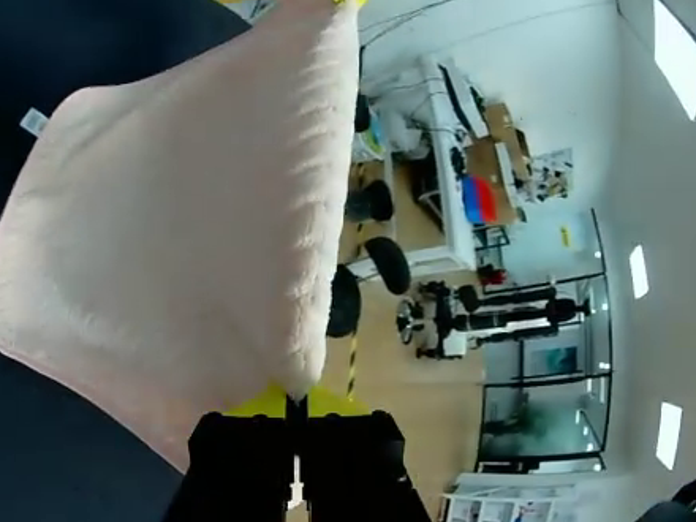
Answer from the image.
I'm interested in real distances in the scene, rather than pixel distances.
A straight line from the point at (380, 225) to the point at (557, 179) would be 7.8 feet long.
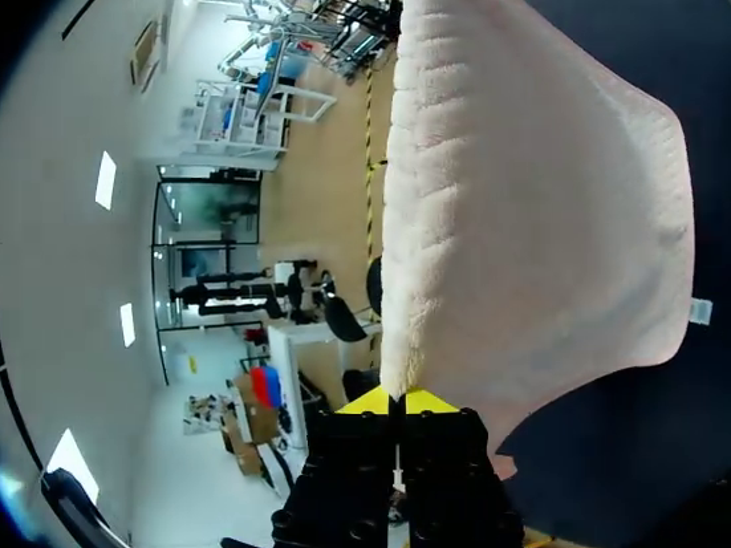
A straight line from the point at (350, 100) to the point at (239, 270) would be 9.9 feet long.
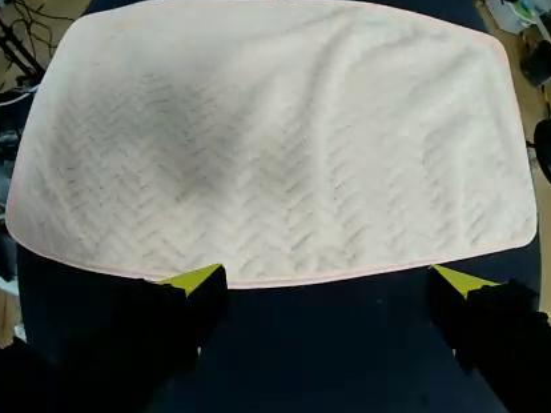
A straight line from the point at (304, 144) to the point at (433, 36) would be 0.8 feet long.
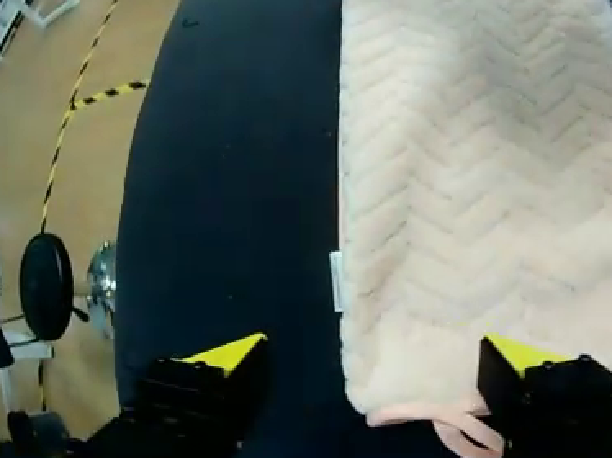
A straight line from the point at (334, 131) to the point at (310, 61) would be 0.2 feet long.
